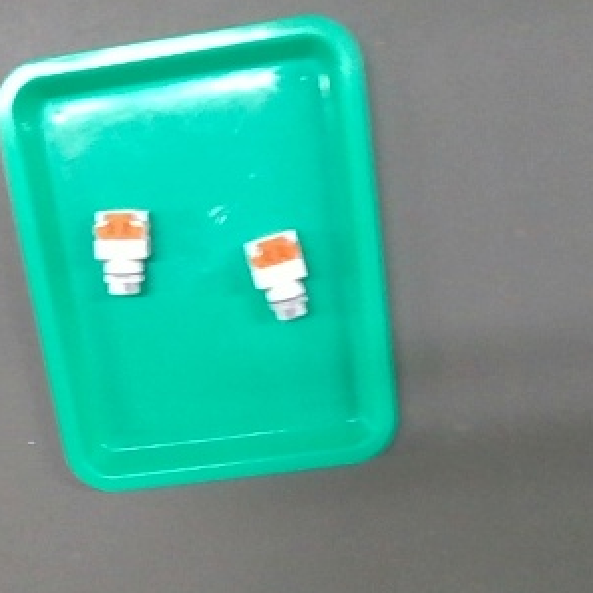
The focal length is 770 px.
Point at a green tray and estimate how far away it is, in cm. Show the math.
Pixel: (229, 132)
Edge pixels: (170, 38), (242, 473)
Apparent span = √((242 - 170)² + (473 - 38)²) = 441 px
Physical span ≈ 33.0 cm
Distance from the camera = focal length · physical span / apparent span = 770 · 33.0 / 441 = 57.6 cm
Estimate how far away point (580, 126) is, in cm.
56.3
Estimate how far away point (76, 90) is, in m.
0.572
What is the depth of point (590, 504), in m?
0.638
